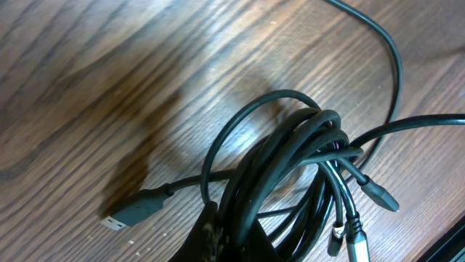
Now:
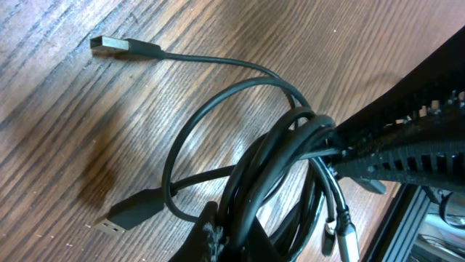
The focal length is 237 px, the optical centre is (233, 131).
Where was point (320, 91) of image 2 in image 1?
[437, 73]
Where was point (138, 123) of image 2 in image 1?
[254, 61]
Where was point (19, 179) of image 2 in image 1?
[141, 91]
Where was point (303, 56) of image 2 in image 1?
[434, 27]
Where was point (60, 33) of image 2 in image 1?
out of view
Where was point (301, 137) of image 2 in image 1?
on the gripper
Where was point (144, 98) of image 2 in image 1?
[268, 36]
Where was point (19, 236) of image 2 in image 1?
[130, 146]
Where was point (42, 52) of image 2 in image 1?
out of view
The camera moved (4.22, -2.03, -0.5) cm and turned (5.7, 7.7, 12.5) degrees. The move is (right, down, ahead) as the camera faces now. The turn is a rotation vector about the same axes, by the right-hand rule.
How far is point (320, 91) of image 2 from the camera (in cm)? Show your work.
In image 1: (437, 73)
Lens distortion: small
Without the rotation = (437, 73) rotated by (-5.7, -7.7, -12.5) degrees = (371, 67)
Disparity in x = 371 - 320 = 51 px
Pixels from centre = 371 - 233 = 138 px
Depth = (focal length × move right - pixels from centre × move ahead) / disparity = (237 × 4.22 - 138 × (-0.5)) / 51 = (1000.14 - (-69)) / 51 = 1069.14 / 51 = 21.0 cm
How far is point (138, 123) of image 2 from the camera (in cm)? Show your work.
In image 1: (254, 61)
Lens distortion: small
Without the rotation = (254, 61) rotated by (-5.7, -7.7, -12.5) degrees = (209, 86)
Disparity in x = 209 - 138 = 71 px
Pixels from centre = 209 - 233 = -24 px
Depth = (focal length × move right - pixels from centre × move ahead) / disparity = (237 × 4.22 - (-24) × (-0.5)) / 71 = (1000.14 - 12) / 71 = 988.14 / 71 = 13.9 cm
